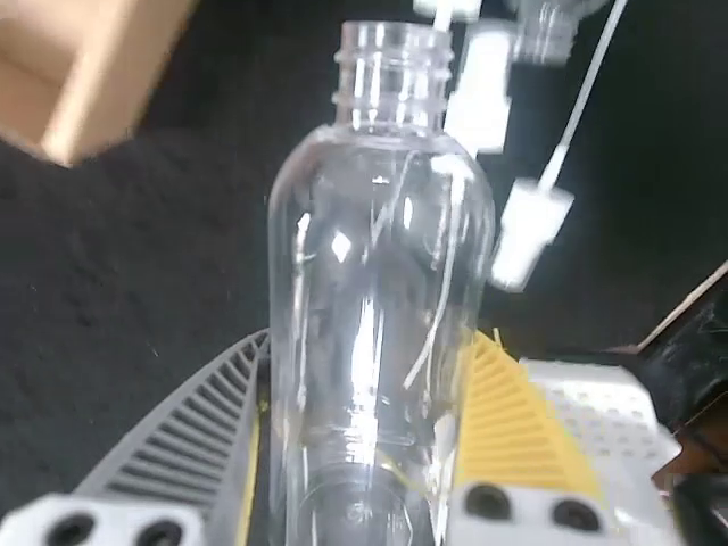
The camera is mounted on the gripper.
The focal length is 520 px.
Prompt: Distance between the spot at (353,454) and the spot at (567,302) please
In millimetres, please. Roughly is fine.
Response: It comes to 147 mm.

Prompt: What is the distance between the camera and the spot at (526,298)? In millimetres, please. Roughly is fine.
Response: It's 231 mm away.

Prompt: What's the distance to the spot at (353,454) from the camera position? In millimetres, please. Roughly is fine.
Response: I'd estimate 123 mm.

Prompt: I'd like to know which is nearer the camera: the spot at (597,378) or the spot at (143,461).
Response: It's the spot at (143,461).

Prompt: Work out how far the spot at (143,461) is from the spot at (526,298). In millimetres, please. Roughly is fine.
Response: About 175 mm.

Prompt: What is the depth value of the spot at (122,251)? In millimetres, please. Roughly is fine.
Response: 234 mm.

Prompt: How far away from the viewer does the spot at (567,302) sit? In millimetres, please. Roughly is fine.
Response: The depth is 231 mm.

